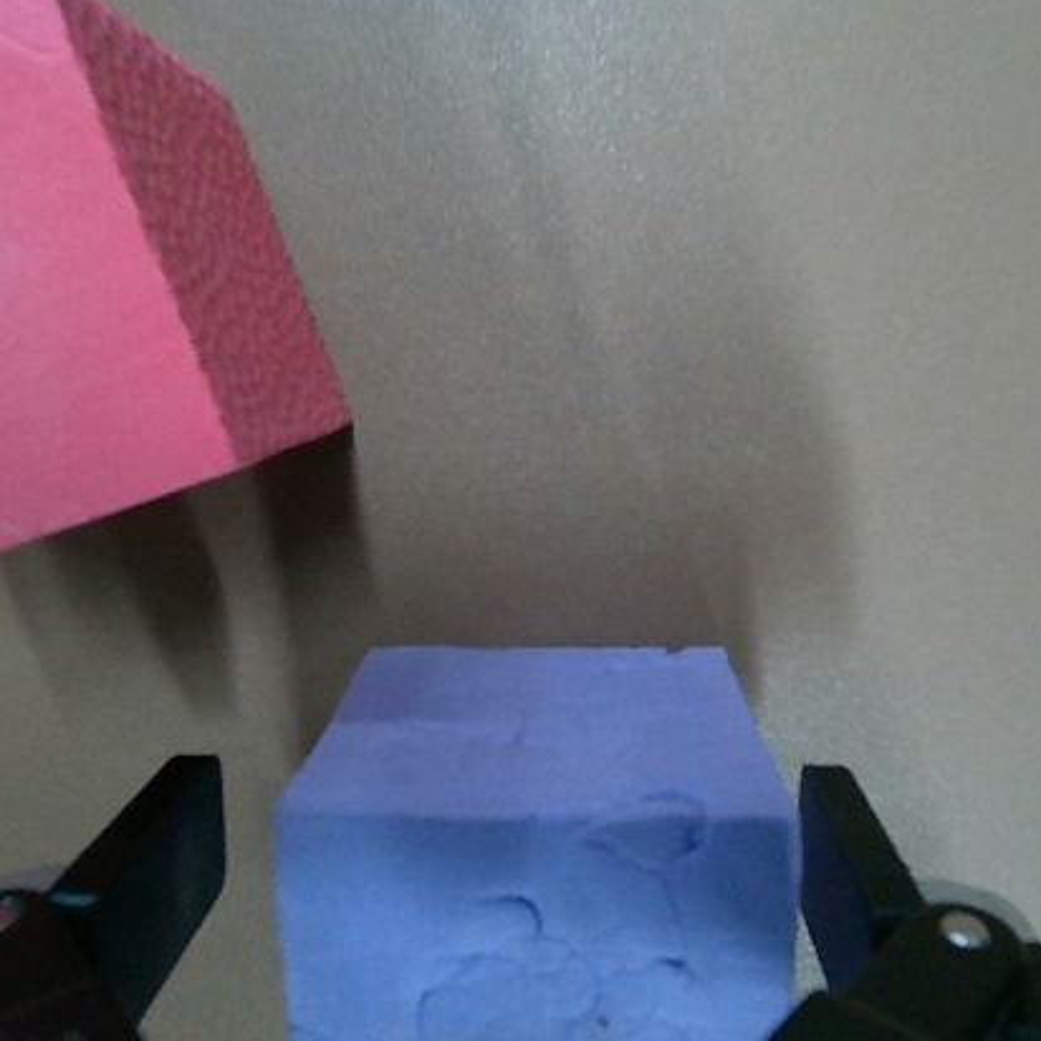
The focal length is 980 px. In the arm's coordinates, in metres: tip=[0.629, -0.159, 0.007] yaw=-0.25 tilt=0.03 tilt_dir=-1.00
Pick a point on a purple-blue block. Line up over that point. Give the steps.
Purple-blue block: pixel (534, 845)
Where the gripper would land: (512, 815)
Error right in the image ≈ 0.005 m
Error up in the image ≈ 0.021 m, after correcting for the viewing angle (in raw pixels, the point is below the landing spot)
Image right, in the arm's axes = (cos(yaw), sin(yaw)) = (cos(-0.25), sin(-0.25)) = (0.969, -0.247)
Image up, in the arm's axes = (-sin(yaw), cos(yaw)) = (0.247, 0.969)
Move = error right × image right + error up × image up = 0.005 × (0.969, -0.247) + 0.021 × (0.247, 0.969) = (0.010, 0.019) m
Goal = tip + move = (0.629, -0.159) + (0.010, 0.019) = (0.639, -0.140) m
Distance to move = √(0.010² + 0.019²) = 0.021 m
Lined up before moving (within 0.02 m)? 0.021 ≥ 0.02, so no
